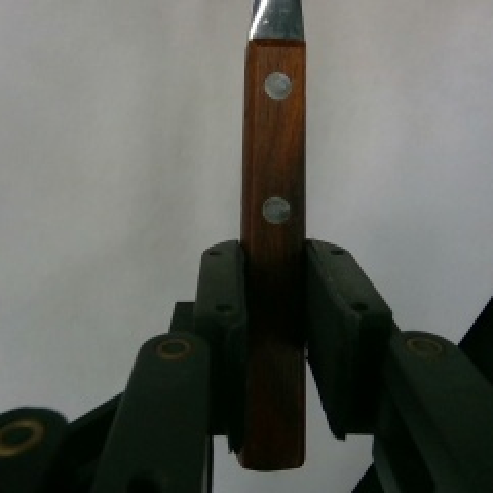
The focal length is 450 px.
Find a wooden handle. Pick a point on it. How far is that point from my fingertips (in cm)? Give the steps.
Where the fingertips would meet: pixel (273, 276), depth ~ 11.4 cm
Wooden handle: pixel (274, 134), depth ~ 8.2 cm
Forward = object depth - fingertip depth = 8.2 - 11.4 = -3.2 cm
Right of the fingertips ~ -0.2 cm
Down from the fingertips ~ -2.8 cm
Straight-line distance = sqrt(forward**2 + right**2 + down**2) = sqrt((-3.2)**2 + (-0.2)**2 + (-2.8)**2) = 4.3 cm
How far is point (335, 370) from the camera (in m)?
0.071
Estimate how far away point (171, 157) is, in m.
0.141
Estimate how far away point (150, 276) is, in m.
0.141
